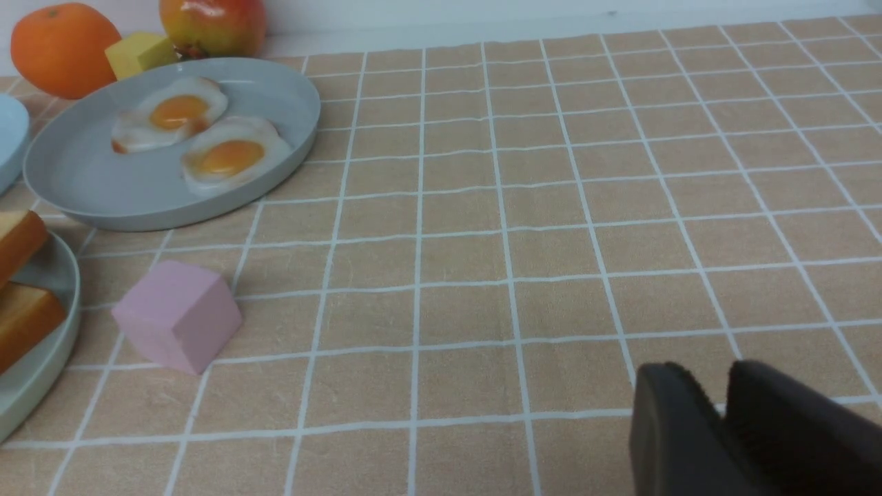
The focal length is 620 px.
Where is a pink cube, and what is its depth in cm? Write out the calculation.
Position in the image: (177, 315)
Endpoints: (143, 355), (217, 273)
Span in the image = √((217 − 143)² + (355 − 273)²) = 110 px
True span ≈ 5.1 cm
Distance = focal length × true span ÷ span in the image = 620 × 5.1 ÷ 110 = 28.7 cm
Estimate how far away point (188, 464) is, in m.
0.25
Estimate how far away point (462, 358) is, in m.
0.28
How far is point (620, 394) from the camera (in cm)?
26.3
